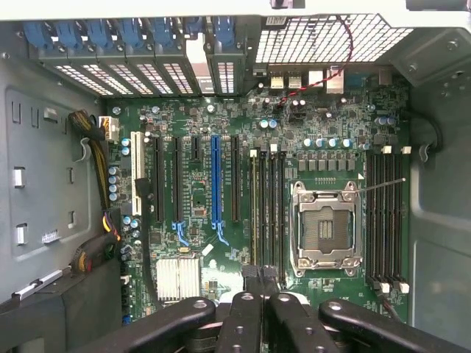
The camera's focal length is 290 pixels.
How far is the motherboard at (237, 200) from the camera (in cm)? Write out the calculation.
Real size ≈ 32.1 cm
Opposite edges: (111, 201), (407, 199)
Size in pixels = √((407 - 111)² + (201 - 199)²) = 296 px
Distance from the camera = focal length · real size / size in pixels = 290 · 32.1 / 296 = 31.4 cm
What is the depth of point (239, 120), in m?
0.31
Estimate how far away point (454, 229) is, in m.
0.25
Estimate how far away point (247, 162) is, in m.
0.31
